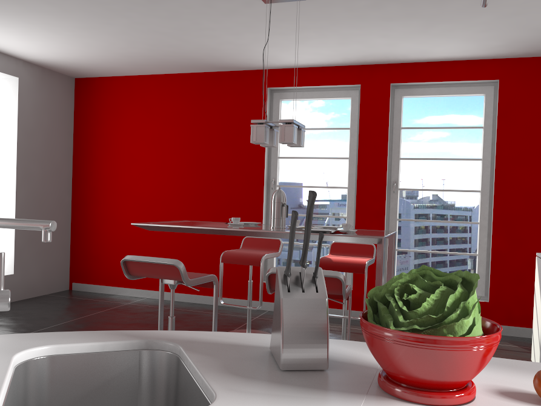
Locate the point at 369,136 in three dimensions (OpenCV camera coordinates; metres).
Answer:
(1.00, -0.67, 5.46)

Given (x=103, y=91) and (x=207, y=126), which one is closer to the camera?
(x=207, y=126)

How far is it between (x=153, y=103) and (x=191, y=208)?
4.29ft

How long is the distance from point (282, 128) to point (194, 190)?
269 cm

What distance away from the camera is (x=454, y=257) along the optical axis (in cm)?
532

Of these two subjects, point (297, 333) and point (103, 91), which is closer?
point (297, 333)

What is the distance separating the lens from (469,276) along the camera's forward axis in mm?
896

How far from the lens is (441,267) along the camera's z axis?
535 centimetres

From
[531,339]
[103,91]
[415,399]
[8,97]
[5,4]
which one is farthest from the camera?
[103,91]

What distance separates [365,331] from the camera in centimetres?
88

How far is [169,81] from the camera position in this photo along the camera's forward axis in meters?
6.18

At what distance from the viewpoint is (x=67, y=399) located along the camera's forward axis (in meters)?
1.09

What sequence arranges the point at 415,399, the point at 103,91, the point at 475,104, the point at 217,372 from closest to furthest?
the point at 415,399 < the point at 217,372 < the point at 475,104 < the point at 103,91

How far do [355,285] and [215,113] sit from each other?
2.41m

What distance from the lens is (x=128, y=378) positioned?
1.13 meters

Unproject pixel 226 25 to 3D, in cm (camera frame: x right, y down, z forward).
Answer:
(-36, -145, 440)

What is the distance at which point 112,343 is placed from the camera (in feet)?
3.68

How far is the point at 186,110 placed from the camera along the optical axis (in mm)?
6112

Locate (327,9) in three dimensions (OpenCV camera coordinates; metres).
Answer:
(0.42, -1.42, 3.97)

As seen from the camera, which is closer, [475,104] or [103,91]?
[475,104]

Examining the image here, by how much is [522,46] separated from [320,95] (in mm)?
1963

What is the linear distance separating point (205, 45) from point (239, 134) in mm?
1189

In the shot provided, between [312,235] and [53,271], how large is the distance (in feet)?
13.8
